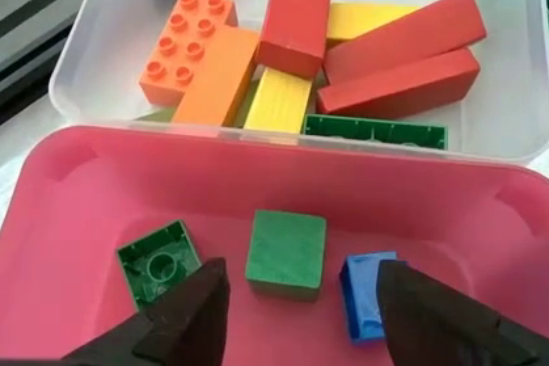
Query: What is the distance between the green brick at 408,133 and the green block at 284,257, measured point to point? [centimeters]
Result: 8.1 cm
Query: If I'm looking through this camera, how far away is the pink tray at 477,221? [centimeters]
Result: 16.6 cm
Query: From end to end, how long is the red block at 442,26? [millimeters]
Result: 77 mm
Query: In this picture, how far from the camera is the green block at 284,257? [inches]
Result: 6.6 in
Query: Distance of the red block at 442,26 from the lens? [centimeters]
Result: 20.2 cm
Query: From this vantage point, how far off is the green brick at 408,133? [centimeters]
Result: 19.0 cm
